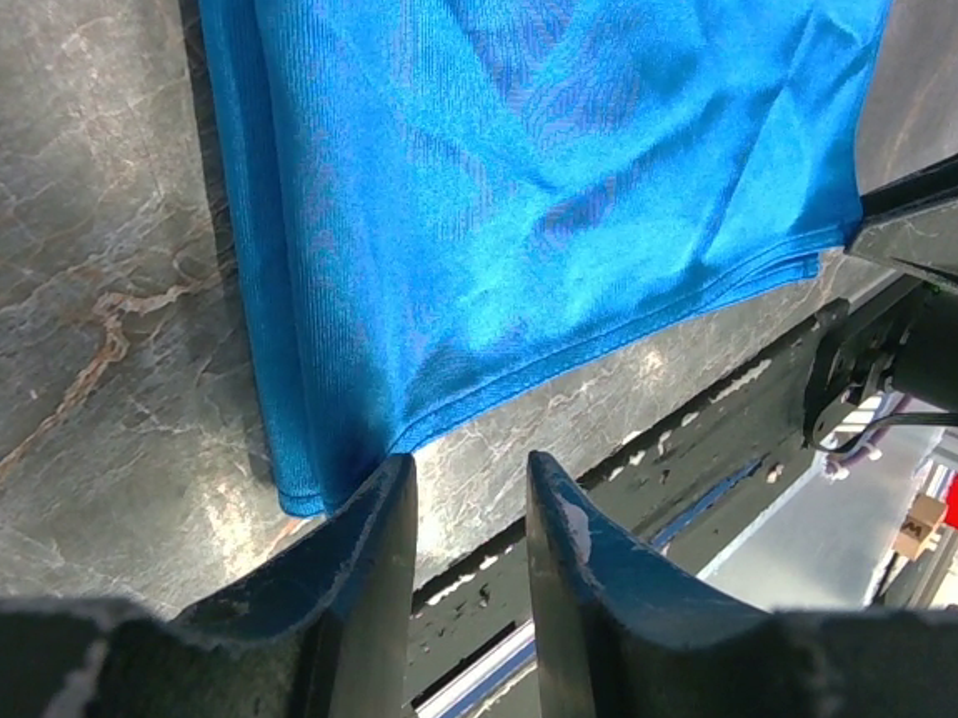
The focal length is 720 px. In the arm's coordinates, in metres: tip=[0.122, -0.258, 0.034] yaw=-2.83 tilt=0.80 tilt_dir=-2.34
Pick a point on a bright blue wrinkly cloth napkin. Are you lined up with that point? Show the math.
Bright blue wrinkly cloth napkin: at (542, 152)
Spot straight below the gripper: (401, 424)
Gap right in the picture ≈ 0.044 m
Gap up in the picture ≈ 0.053 m
Picture right, in the arm's axes = (cos(yaw), sin(yaw)) = (cos(-2.83), sin(-2.83)) = (-0.952, -0.307)
Picture up, in the arm's axes = (-sin(yaw), cos(yaw)) = (0.307, -0.952)
Move = gap right * picture right + gap up * picture up = 0.044 * (-0.952, -0.307) + 0.053 * (0.307, -0.952) = (-0.026, -0.064) m
Target = tip + move = (0.122, -0.258) + (-0.026, -0.064) = (0.096, -0.322) m
Distance to move = sqrt((-0.026)^2 + (-0.064)^2) = 0.069 m
Lined up (within 0.02 m)? 0.069 >= 0.02, so no
